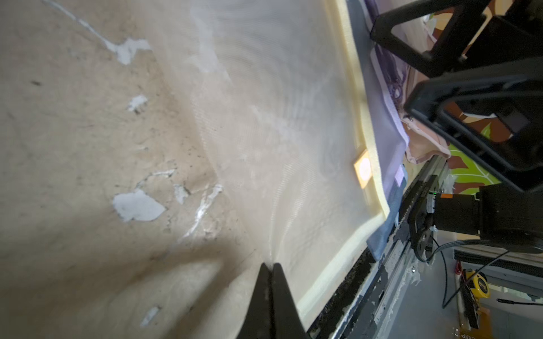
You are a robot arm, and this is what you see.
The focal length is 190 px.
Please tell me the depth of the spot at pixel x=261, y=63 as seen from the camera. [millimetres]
97 mm
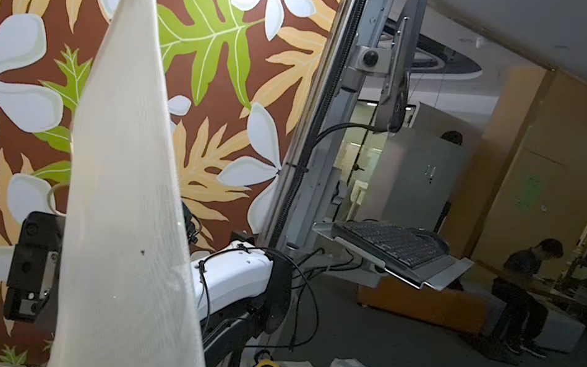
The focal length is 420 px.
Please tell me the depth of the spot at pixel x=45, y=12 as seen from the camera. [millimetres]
558 mm
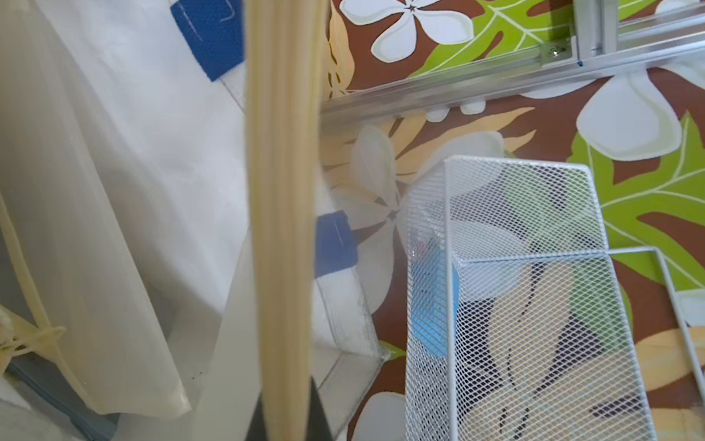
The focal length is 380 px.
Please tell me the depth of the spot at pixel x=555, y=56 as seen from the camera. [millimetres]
418 mm
